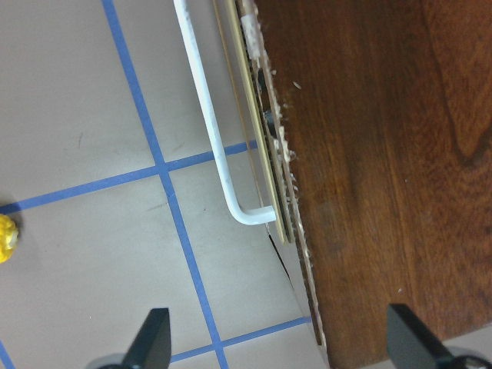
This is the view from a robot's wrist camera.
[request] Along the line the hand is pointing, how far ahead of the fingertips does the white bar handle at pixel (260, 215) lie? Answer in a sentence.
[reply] The forward offset of the white bar handle at pixel (260, 215) from the gripper's fingertips along the tool axis is 0.090 m.
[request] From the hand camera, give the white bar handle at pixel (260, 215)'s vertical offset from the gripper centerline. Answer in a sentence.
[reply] Looking through the wrist camera, the vertical separation between the gripper's forward line and the white bar handle at pixel (260, 215) is 0.027 m up.
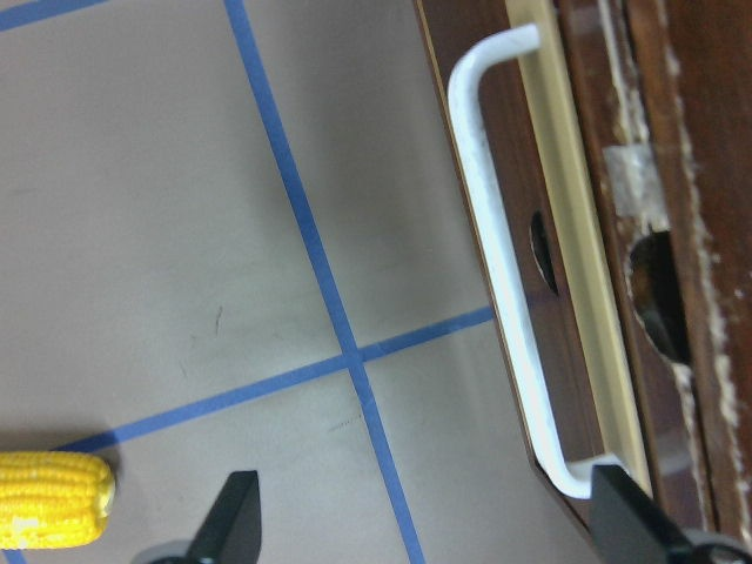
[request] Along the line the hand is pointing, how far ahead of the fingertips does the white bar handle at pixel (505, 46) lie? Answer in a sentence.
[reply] The forward offset of the white bar handle at pixel (505, 46) from the gripper's fingertips along the tool axis is 0.024 m.
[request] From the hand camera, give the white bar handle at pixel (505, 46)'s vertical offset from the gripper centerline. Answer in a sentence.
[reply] Looking through the wrist camera, the vertical separation between the gripper's forward line and the white bar handle at pixel (505, 46) is 0.130 m up.
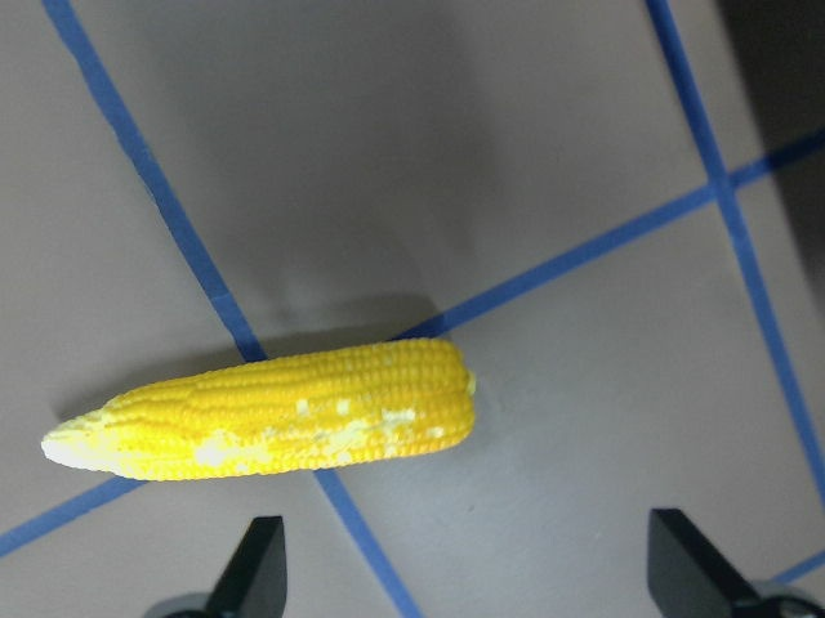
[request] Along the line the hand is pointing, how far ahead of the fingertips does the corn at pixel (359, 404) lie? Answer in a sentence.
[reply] The forward offset of the corn at pixel (359, 404) from the gripper's fingertips along the tool axis is 0.087 m.
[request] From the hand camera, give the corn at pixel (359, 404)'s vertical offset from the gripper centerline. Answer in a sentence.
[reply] Looking through the wrist camera, the vertical separation between the gripper's forward line and the corn at pixel (359, 404) is 0.009 m up.
